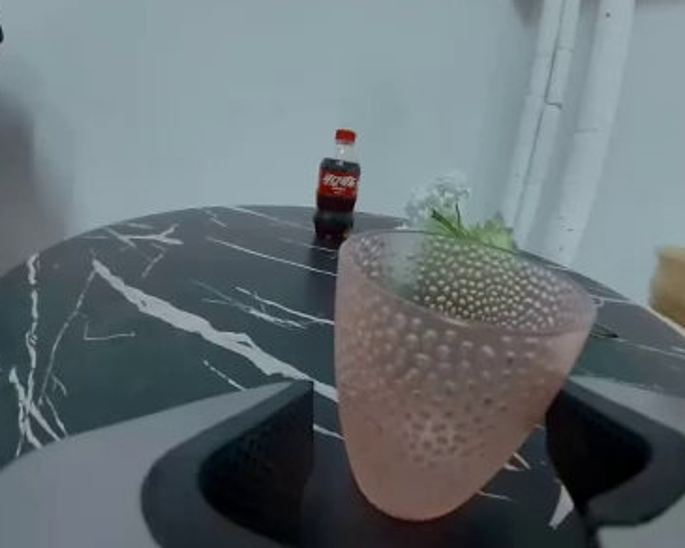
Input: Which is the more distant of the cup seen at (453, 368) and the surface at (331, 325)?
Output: the surface at (331, 325)
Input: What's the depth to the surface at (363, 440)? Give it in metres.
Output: 0.078 metres
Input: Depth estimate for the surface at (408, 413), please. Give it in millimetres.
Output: 62 millimetres
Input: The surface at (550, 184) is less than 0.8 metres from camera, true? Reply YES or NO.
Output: YES
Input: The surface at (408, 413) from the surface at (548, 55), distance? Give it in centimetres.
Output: 87.4 centimetres
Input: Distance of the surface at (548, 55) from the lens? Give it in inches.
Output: 18.4 inches
